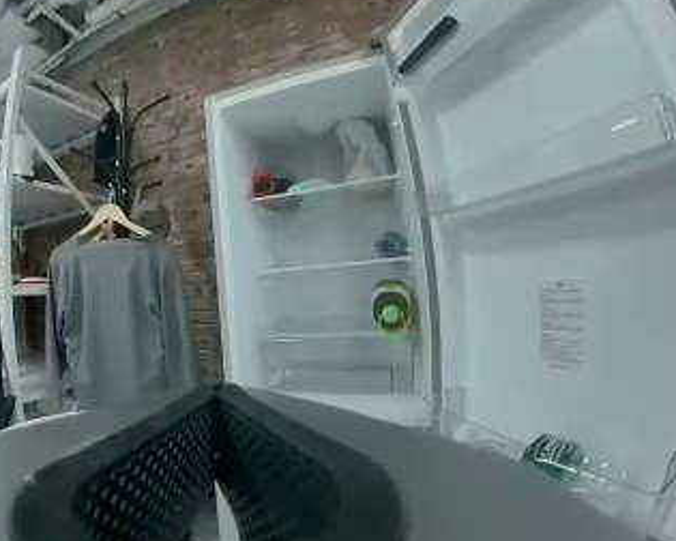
Which one is deeper in the image, the surface at column 269, row 357 or the surface at column 89, row 196? Tell me briefly.
=> The surface at column 89, row 196 sits farther back.
What's the z-distance of the surface at column 307, row 189 from the camera? Measure in centimetres. Tell me briefly.
=> The surface at column 307, row 189 sits about 82.4 centimetres away.
In this photo, does the surface at column 262, row 376 lie less than 30 centimetres from the point the shot was taken from? (yes/no)
=> No
Can you estimate how far the surface at column 269, row 357 is from the surface at column 149, row 220? Measure in centimetres. Tell me briefly.
=> I'd say 55.8 centimetres.
Can you measure the surface at column 262, row 376 to the surface at column 265, row 366? Measure in centimetres. Tell me briefly.
=> About 2.9 centimetres apart.
